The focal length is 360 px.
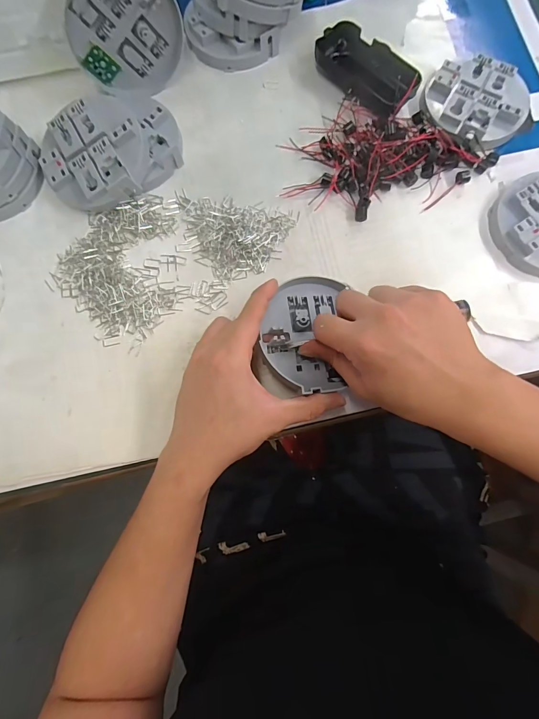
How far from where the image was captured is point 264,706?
0.304 meters

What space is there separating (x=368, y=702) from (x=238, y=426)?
276mm

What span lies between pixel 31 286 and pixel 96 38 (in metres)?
0.240

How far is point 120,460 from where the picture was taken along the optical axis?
31.6cm

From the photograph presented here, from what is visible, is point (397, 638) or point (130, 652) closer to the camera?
point (130, 652)

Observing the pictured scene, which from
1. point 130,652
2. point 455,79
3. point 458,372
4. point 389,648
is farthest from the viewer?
point 455,79

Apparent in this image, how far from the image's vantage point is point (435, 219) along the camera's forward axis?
0.360m

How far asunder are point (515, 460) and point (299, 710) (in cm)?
28.0

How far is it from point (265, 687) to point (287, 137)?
0.517m

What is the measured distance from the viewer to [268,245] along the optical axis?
1.157 feet

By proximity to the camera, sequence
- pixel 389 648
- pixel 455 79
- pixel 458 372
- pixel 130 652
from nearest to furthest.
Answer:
pixel 458 372, pixel 130 652, pixel 389 648, pixel 455 79

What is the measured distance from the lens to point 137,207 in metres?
0.354

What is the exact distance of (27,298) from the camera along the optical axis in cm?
34.6

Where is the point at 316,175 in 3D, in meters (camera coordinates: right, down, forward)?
(0.048, -0.188, 0.371)

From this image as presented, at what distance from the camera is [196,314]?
1.125ft

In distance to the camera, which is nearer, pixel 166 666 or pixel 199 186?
pixel 166 666

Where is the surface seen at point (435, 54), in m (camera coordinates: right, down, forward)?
(0.179, -0.330, 0.390)

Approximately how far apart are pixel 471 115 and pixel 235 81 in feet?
0.810

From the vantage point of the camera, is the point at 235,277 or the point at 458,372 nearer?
the point at 458,372

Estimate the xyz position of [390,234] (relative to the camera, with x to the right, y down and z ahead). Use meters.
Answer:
(0.119, -0.123, 0.358)

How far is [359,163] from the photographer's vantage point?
36.9 cm

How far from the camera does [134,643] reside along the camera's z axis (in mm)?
278

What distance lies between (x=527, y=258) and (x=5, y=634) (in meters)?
1.371
